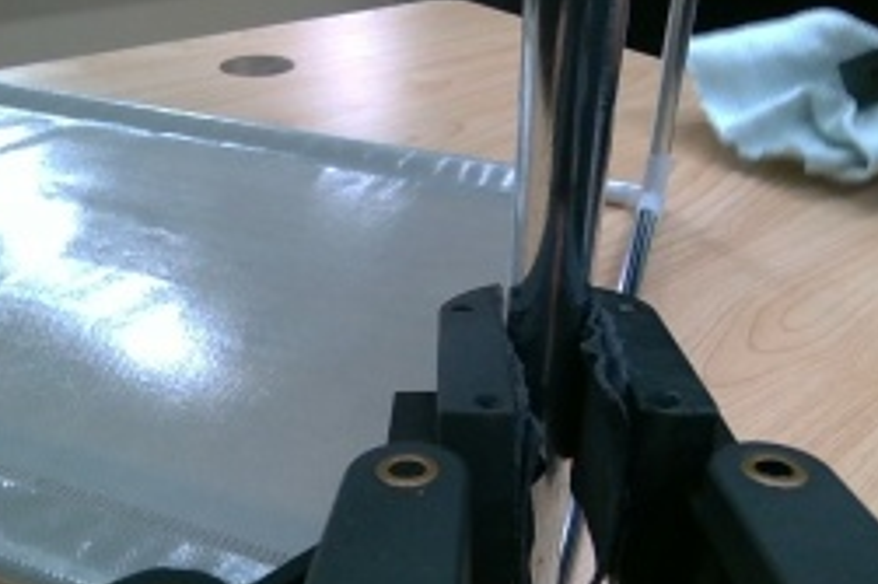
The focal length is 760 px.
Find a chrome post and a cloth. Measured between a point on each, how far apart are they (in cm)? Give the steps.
Chrome post: at (575, 99), depth ≈ 7.8 cm
Cloth: at (781, 82), depth ≈ 39.9 cm
Offset across the image ≈ 19.2 cm
Depth offset = 39.9 − 7.8 = 32.1 cm
Total distance = √(offset across the image² + depth offset²) = √(19.2² + 32.1²) = 37.4 cm
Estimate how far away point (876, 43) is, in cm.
37.1
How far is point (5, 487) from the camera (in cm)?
20.2
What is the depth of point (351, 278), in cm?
29.4
